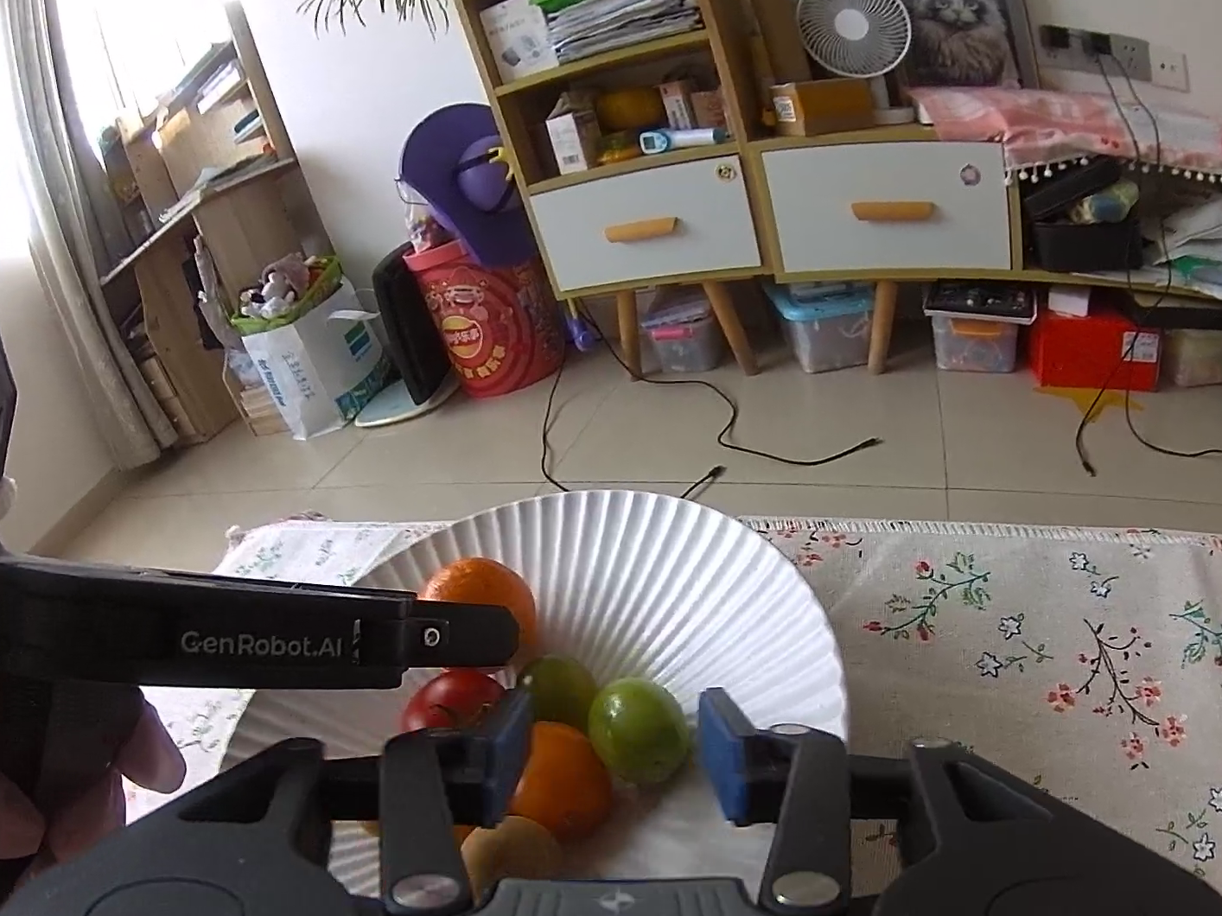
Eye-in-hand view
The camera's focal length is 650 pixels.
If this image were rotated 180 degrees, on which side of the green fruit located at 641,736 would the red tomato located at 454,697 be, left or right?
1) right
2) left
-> 1) right
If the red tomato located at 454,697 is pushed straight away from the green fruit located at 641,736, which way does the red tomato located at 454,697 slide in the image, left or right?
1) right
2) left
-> 2) left
